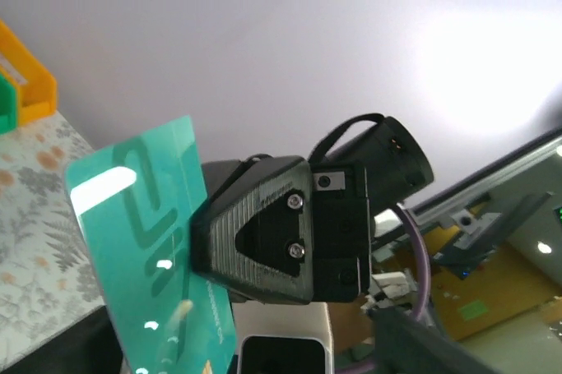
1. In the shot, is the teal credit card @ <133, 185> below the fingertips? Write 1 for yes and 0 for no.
0
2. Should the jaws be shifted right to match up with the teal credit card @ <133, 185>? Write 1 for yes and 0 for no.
0
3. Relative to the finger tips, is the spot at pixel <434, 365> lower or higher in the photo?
lower
